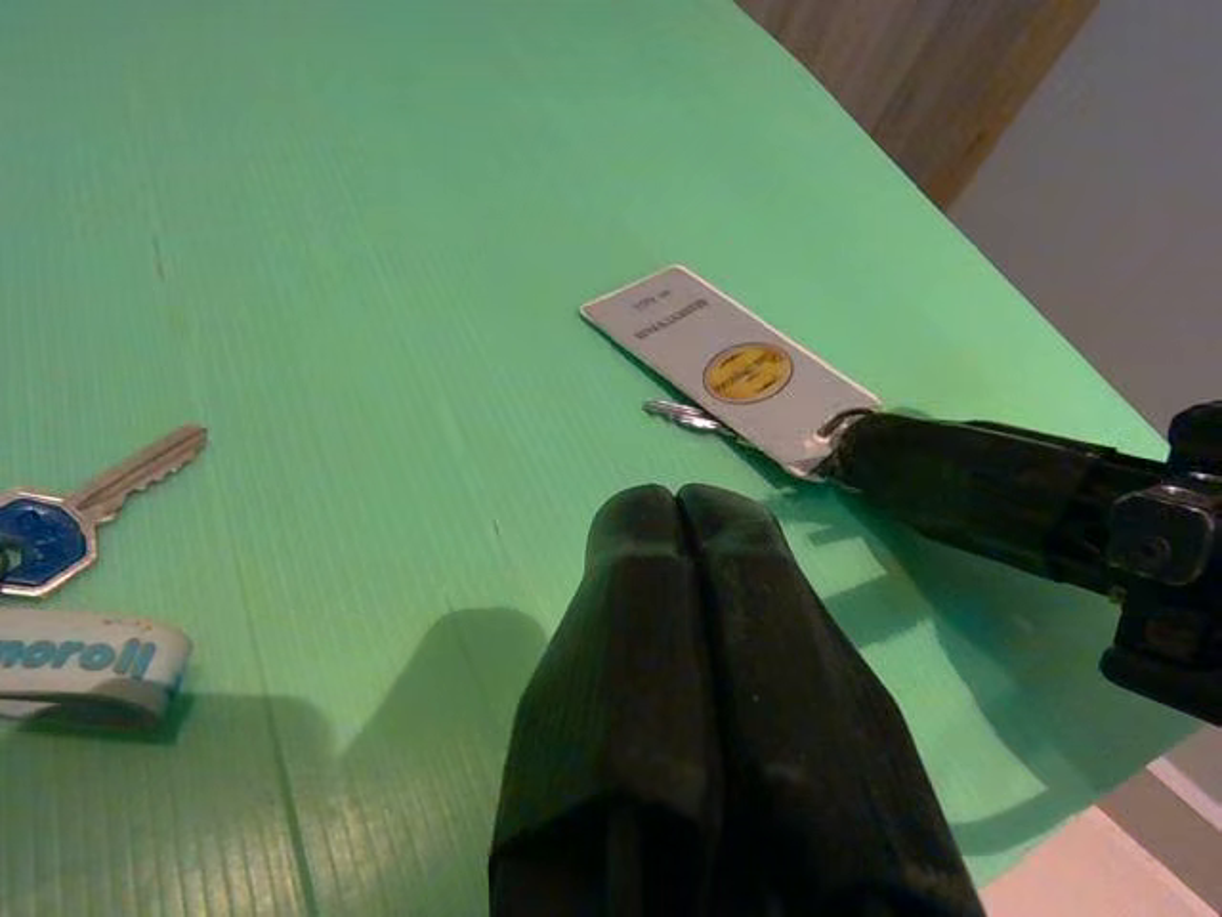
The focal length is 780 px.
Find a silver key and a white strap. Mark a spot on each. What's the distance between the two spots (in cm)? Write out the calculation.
Silver key: at (48, 533), depth ≈ 14.5 cm
White strap: at (73, 667), depth ≈ 12.4 cm
Difference in the image plane ≈ 2.8 cm
Depth difference = 14.5 − 12.4 = 2.1 cm
Straight-line distance = √(difference in the image plane² + depth difference²) = √(2.8² + 2.1²) = 3.5 cm
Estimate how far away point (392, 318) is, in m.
0.20
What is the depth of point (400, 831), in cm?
13.6
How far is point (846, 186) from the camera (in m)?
0.32
